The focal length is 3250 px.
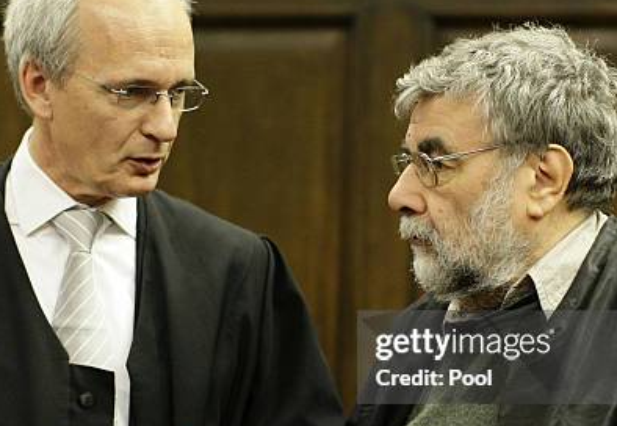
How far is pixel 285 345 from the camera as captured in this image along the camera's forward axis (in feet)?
19.3

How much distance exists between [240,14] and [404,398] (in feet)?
8.49

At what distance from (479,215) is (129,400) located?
70 cm

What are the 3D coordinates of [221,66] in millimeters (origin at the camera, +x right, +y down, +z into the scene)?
(-212, -357, 7928)

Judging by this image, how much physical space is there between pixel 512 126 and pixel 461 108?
106 millimetres

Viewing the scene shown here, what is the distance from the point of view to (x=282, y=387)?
5.79 m

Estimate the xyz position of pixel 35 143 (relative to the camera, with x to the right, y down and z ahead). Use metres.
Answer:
(-0.48, -0.12, 5.75)

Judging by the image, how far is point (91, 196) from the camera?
5594mm

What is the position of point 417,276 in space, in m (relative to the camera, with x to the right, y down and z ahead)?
(0.18, 0.10, 5.38)

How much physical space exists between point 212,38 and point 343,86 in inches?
14.3

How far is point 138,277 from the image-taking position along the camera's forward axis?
18.5 ft

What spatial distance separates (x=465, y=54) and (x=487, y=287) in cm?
38

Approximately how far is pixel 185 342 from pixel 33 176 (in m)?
0.40

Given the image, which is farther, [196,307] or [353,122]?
[353,122]

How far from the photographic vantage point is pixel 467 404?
5.18 m

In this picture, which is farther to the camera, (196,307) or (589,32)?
(589,32)

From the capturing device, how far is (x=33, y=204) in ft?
18.5

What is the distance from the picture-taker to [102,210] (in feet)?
18.6

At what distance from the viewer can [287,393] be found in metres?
5.77

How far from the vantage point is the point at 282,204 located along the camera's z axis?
7.83 metres
